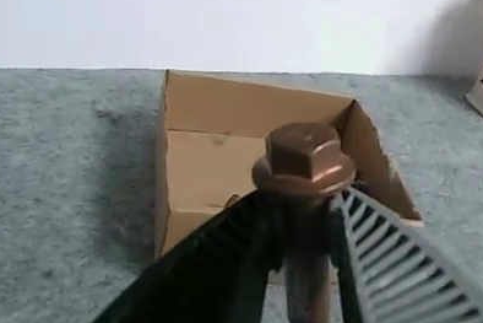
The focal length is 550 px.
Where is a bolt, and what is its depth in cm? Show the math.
Location: (304, 161)
Edges: (304, 123), (304, 199)
Size in pixels = 199 - 123 = 76 px
Actual size ≈ 1.6 cm
Distance from the camera = focal length × actual size / size in pixels = 550 × 1.6 / 76 = 11.6 cm
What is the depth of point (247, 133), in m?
0.446
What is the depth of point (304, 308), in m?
0.123
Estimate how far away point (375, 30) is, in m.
0.601
